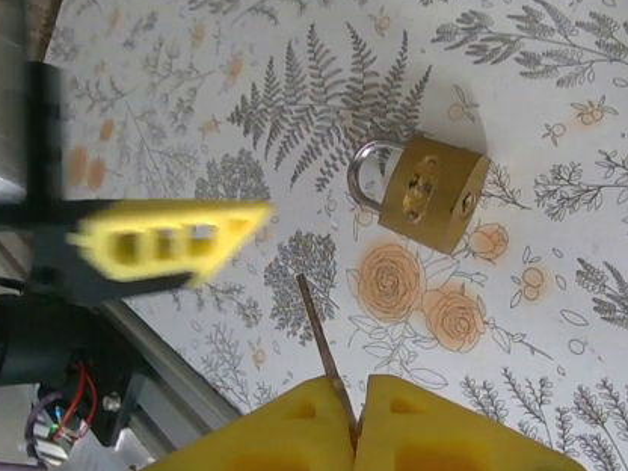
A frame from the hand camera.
**Question:** Distance of the spot at pixel column 168, row 70 from the lens?
**Answer:** 457 millimeters

**Question:** Range to the spot at pixel column 290, row 197?
**Answer:** 352 millimeters

**Question:** Is it the case that the spot at pixel column 569, row 38 is closer to the camera than the spot at pixel column 296, row 275?
**Answer:** yes

**Question:** Please compare the spot at pixel column 296, row 249 and the spot at pixel column 551, row 187 and say which is nearer to the camera.
**Answer:** the spot at pixel column 551, row 187

